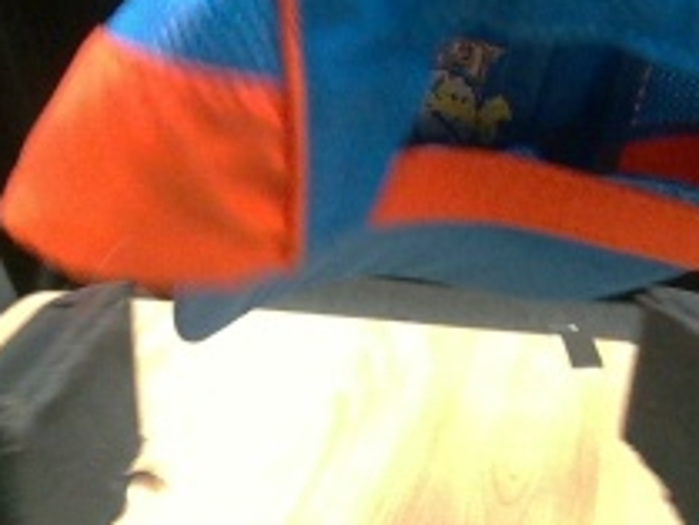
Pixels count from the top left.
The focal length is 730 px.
1. Depth estimate for pixel (x=570, y=416), please. Use centimeters. Roughly is fine. Return JSON.
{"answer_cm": 46}
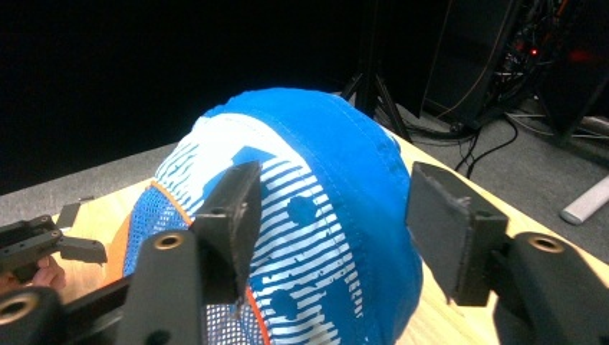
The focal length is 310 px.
2. Depth estimate for pixel (x=572, y=120), please. Use centimeters. Roughly is fine. Return JSON.
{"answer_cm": 132}
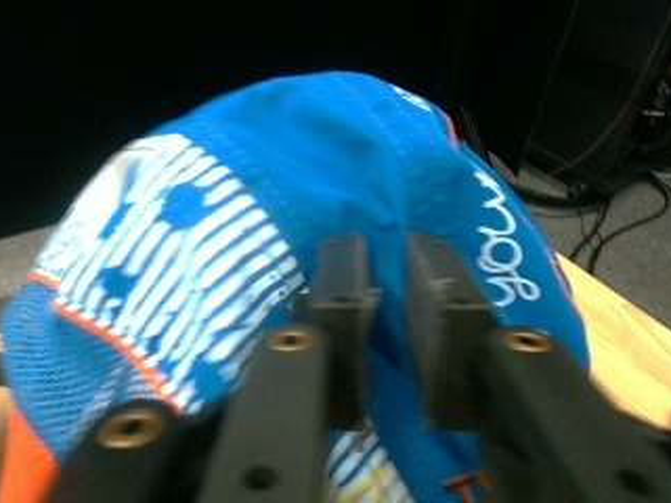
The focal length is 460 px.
3. Depth estimate for pixel (x=634, y=175), please. Use centimeters. Roughly is fine. Return JSON.
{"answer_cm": 158}
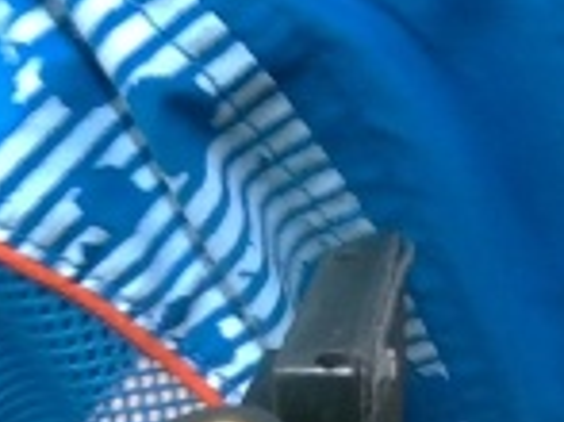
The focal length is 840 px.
4. Depth estimate for pixel (x=316, y=362), please. Use centimeters. Roughly is fine. Return JSON.
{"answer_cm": 7}
